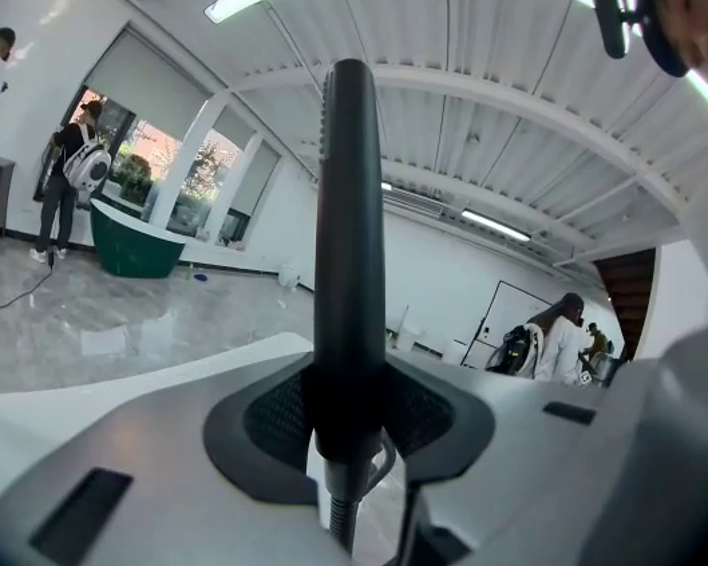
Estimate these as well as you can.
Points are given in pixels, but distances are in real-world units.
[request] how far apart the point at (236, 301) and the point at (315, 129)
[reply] Best guess: 10ft.
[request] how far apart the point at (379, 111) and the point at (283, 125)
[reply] Best guess: 6ft.
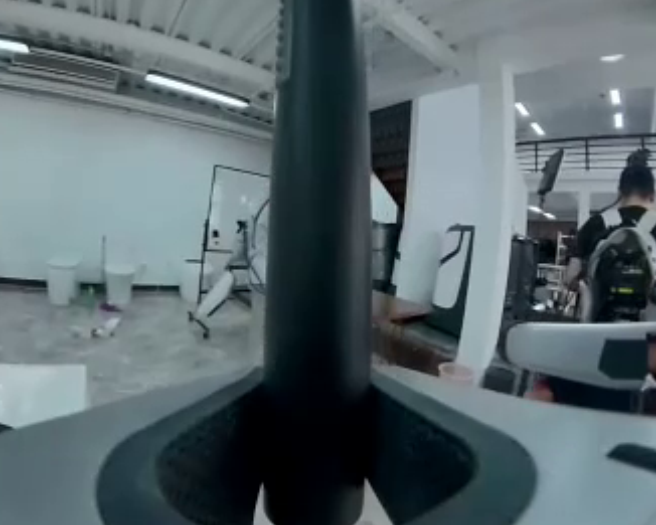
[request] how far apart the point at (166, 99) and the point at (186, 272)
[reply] Best guess: 8ft.
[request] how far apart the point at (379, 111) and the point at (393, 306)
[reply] Best guess: 8ft.
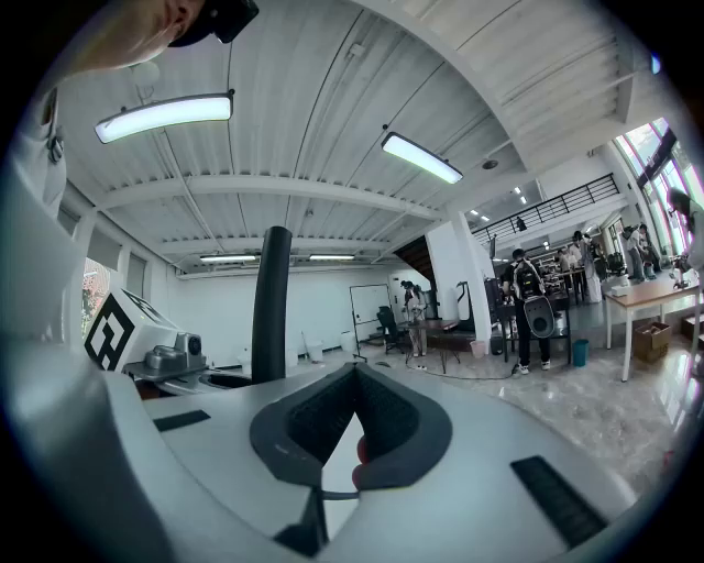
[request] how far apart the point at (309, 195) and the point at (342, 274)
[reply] Best guess: 12ft.
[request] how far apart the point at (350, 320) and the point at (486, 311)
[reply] Best guess: 12ft.
